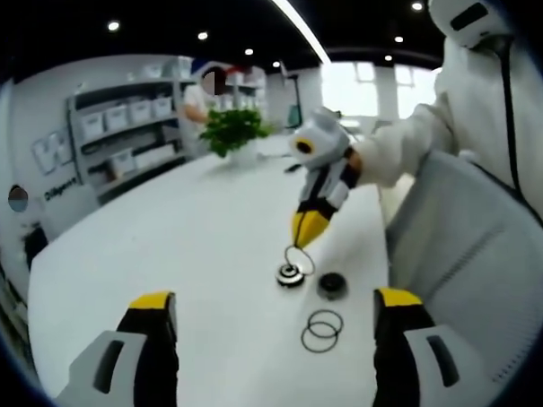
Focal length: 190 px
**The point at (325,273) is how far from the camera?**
25.4 cm.

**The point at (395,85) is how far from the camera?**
342.7 cm.

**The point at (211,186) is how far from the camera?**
71.1 cm.

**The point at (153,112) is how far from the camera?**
180.9 cm.

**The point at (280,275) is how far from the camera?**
26.2 cm.

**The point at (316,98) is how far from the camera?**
445.5 cm.

